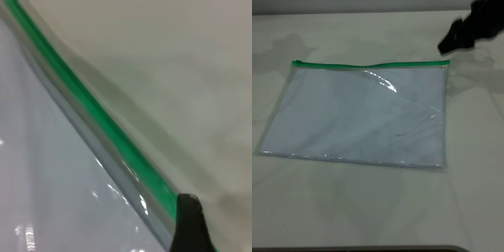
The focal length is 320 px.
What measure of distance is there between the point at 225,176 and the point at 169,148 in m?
0.038

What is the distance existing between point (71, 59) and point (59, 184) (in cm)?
9.0

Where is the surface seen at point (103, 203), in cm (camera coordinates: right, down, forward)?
(-1.5, 5.0, 20.4)

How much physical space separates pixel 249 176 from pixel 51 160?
0.419ft

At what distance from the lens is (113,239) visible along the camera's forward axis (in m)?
0.198

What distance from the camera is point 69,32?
0.240 meters

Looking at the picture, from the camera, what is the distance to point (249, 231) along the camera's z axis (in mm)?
181

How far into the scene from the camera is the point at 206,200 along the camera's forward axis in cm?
19.0

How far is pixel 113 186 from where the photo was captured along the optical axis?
205mm

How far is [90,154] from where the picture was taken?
0.702ft

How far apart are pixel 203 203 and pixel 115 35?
129mm

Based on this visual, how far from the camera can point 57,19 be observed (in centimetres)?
24.3

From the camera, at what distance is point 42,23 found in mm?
245

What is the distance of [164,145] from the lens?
0.204 m

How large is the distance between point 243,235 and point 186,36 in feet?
0.427

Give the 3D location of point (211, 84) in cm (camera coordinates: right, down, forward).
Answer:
(5.5, -2.7, 20.5)

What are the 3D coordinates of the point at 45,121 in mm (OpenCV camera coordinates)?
(-57, -3, 228)

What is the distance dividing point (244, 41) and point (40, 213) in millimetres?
175
